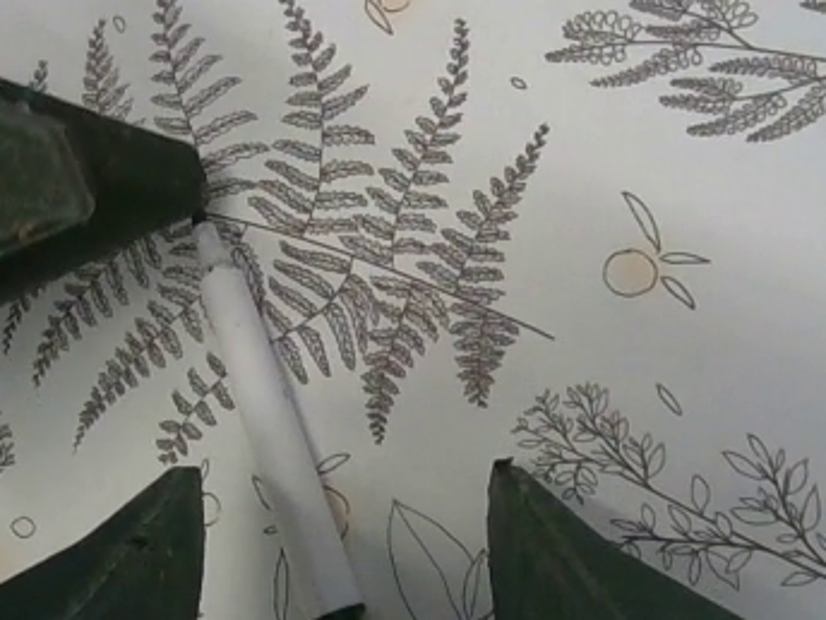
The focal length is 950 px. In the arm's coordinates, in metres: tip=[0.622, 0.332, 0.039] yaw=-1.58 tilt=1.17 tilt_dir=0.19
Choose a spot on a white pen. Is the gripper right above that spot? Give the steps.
White pen: at (325, 589)
Going straight down, the gripper lands at: (385, 498)
Gap right in the image: about -0.011 m
Gap up in the image: about -0.015 m
Image right, in the arm's axes = (cos(yaw), sin(yaw)) = (cos(-1.58), sin(-1.58)) = (-0.009, -1.000)
Image up, in the arm's axes = (-sin(yaw), cos(yaw)) = (1.000, -0.009)
Move = gap right * image right + gap up * image up = -0.011 * (-0.009, -1.000) + (-0.015) * (1.000, -0.009) = (-0.015, 0.011) m
Target = tip + move = (0.622, 0.332) + (-0.015, 0.011) = (0.607, 0.343) m
Distance to move = sqrt((-0.015)^2 + 0.011^2) = 0.019 m
Lined up (within 0.02 m)? 0.019 < 0.02, so yes
